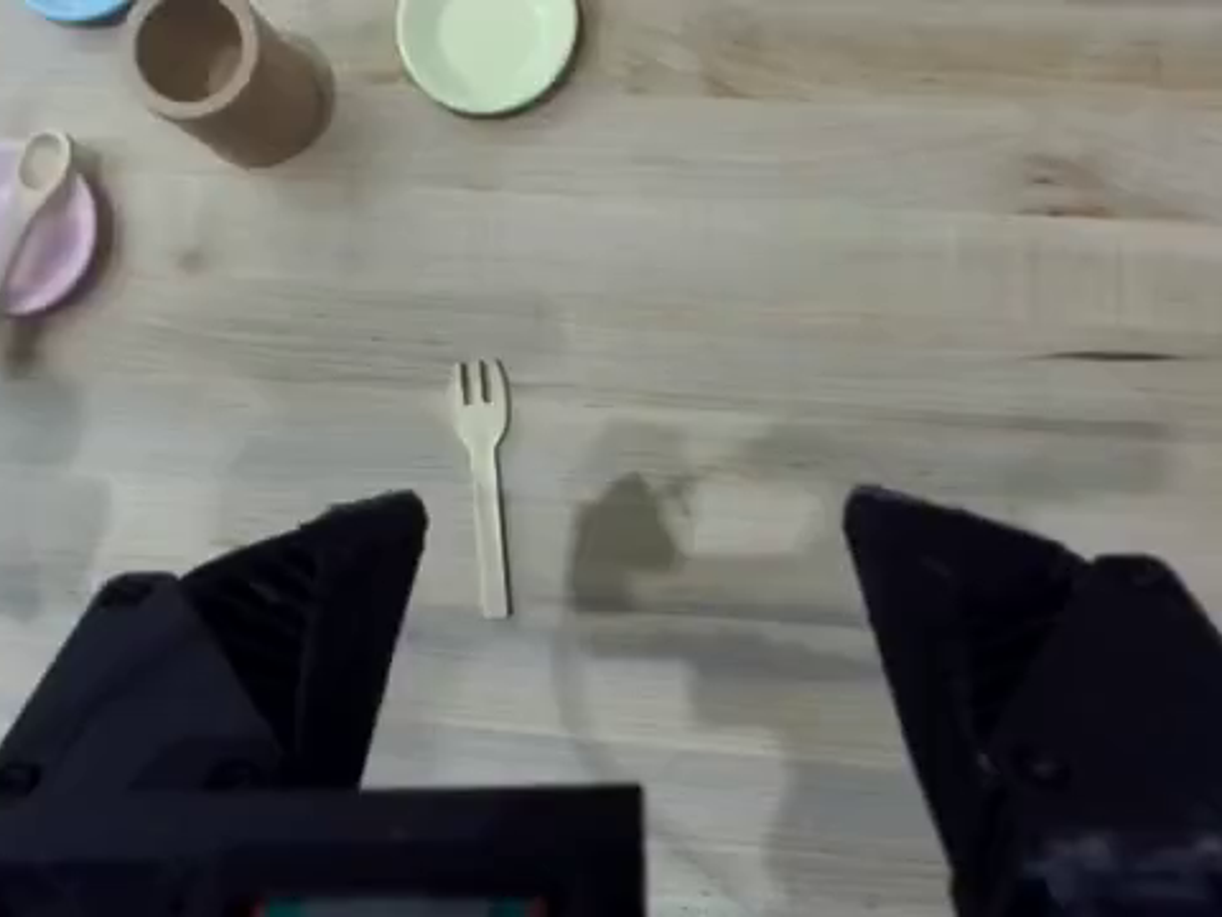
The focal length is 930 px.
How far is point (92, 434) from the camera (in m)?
0.424
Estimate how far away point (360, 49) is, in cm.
42.0
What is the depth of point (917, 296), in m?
0.395
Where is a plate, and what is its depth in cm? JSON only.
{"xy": [59, 255], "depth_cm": 42.0}
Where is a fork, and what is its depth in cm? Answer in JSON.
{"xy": [482, 472], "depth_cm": 40.4}
